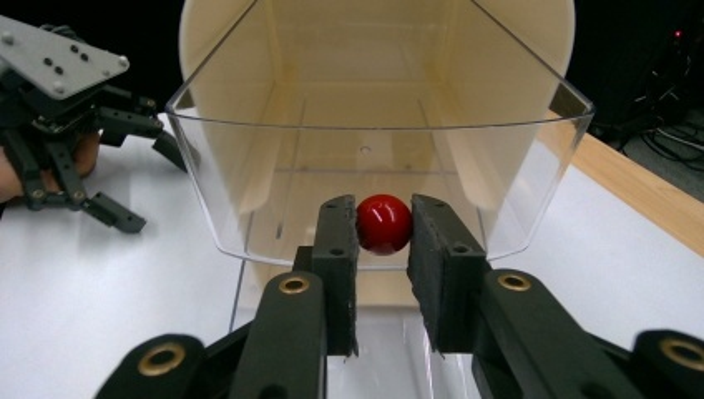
d_depth(the spot at pixel x=696, y=265, the spot at pixel x=175, y=368) ... 0.221 metres
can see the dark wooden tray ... no
glossy red round knob pixel ... x=384, y=223
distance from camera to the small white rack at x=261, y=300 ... not found
camera range to the spot at pixel x=356, y=59 ... 0.332 metres
